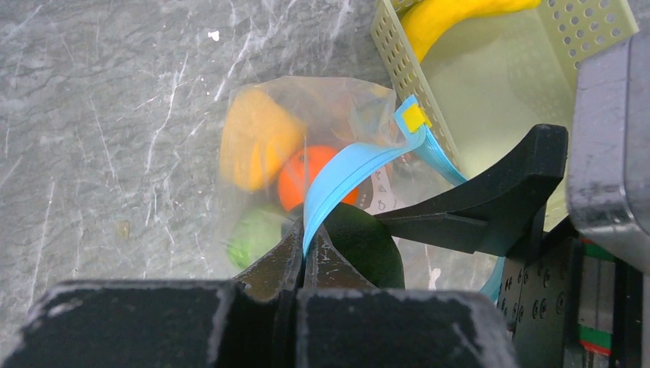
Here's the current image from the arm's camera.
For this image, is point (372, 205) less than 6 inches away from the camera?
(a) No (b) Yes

a

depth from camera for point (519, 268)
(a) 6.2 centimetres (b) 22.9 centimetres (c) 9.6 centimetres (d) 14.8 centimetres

d

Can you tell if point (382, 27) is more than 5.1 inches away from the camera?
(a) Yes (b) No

a

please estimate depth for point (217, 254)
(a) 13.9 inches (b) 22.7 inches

a

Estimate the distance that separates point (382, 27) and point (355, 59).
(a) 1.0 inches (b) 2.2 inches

b

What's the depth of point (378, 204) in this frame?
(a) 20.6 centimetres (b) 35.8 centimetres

b

